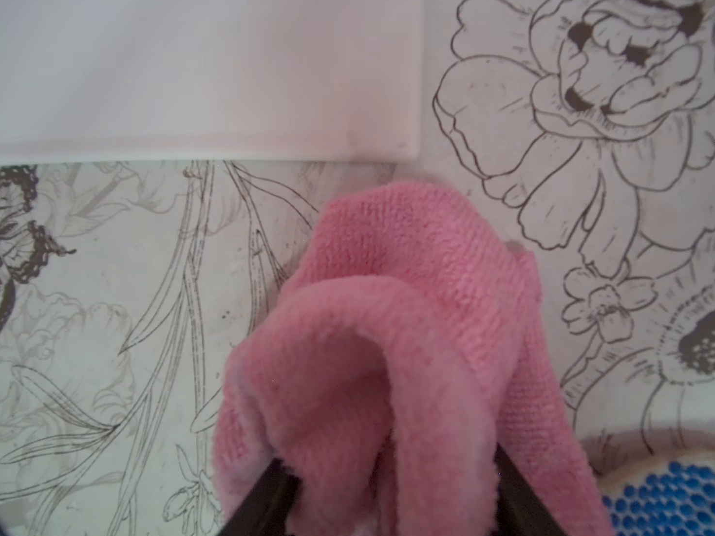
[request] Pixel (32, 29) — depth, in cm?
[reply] Seen from the camera, pixel (32, 29) lies at a depth of 16.2 centimetres.
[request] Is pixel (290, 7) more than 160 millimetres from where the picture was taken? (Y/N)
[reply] N
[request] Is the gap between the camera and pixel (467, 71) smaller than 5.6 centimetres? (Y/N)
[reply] N
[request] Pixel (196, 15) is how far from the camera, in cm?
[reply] The depth of pixel (196, 15) is 13.6 centimetres.
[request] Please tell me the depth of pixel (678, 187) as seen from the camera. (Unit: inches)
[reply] Seen from the camera, pixel (678, 187) lies at a depth of 3.4 inches.
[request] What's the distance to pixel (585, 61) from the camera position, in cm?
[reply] From where the picture was taken, pixel (585, 61) is about 9.3 centimetres away.
